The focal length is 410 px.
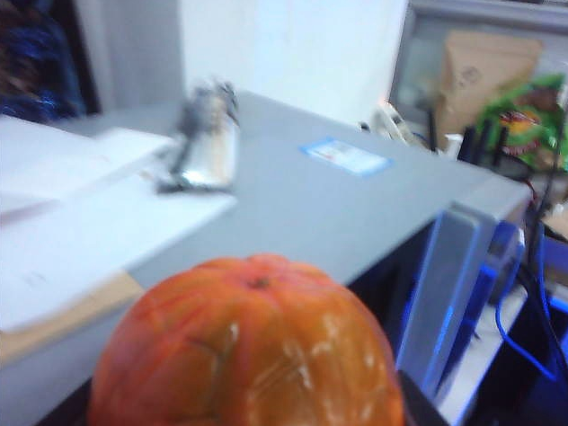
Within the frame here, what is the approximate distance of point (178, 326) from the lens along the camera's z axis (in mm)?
75

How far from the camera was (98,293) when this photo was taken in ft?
0.56

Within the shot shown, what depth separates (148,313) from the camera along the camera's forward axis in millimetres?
83

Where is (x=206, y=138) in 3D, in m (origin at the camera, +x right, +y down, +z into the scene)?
(-0.058, -0.055, 0.306)

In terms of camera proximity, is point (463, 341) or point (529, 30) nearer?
point (463, 341)

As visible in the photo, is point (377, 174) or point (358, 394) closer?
point (358, 394)

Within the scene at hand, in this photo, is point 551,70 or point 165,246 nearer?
point 165,246

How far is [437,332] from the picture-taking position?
12.22 inches

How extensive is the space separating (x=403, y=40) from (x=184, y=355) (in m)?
1.18

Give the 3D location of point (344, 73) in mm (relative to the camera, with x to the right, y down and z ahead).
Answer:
(122, -282, 821)

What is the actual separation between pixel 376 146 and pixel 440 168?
5.8 centimetres

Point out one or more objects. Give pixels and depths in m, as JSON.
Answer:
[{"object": "orange", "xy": [248, 351], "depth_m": 0.071}]

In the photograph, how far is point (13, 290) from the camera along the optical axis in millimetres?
166

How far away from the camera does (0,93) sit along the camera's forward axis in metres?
0.42

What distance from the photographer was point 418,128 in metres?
1.09

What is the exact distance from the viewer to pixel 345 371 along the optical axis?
0.07 meters

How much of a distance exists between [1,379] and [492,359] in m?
0.54

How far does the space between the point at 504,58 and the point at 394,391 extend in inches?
38.55
